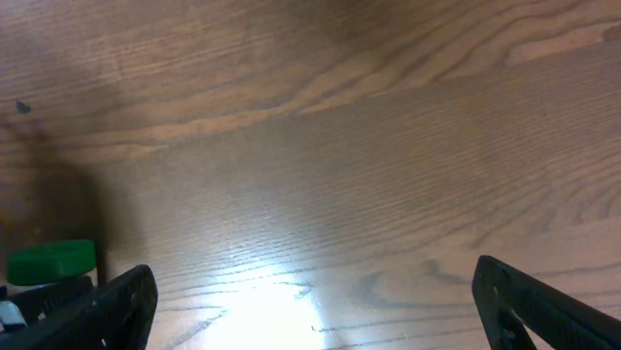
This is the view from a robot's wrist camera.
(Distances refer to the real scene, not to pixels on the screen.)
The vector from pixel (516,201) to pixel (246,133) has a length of 0.292 m.
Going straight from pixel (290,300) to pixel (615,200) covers 0.359 m.
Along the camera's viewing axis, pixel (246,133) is 0.328 m out.
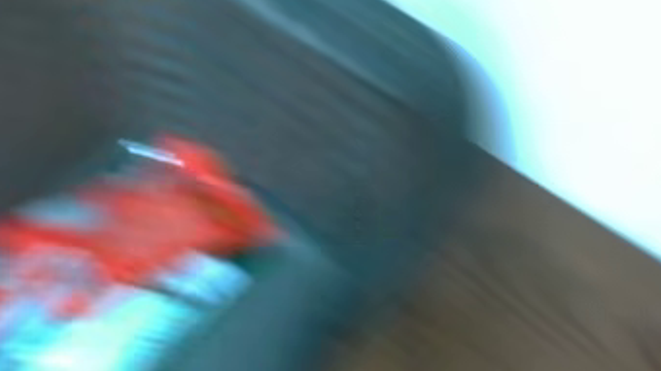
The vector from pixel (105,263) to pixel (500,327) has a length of 0.340 m.
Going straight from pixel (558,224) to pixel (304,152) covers 0.310 m.
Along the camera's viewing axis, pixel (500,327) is 0.577 m out.
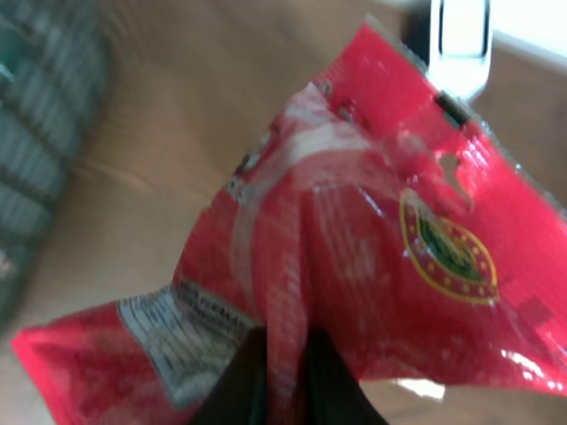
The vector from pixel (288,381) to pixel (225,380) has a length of 0.015 m.
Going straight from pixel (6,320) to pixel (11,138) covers 0.172 m.
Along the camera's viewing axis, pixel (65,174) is 0.386 m out.
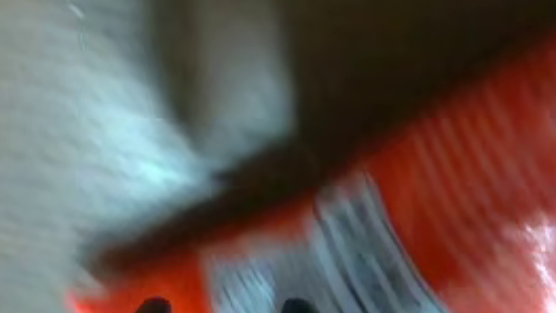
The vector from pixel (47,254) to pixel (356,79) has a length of 0.066 m.
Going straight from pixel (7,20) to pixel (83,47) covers 0.013 m.
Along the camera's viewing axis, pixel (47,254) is 0.127 m out.
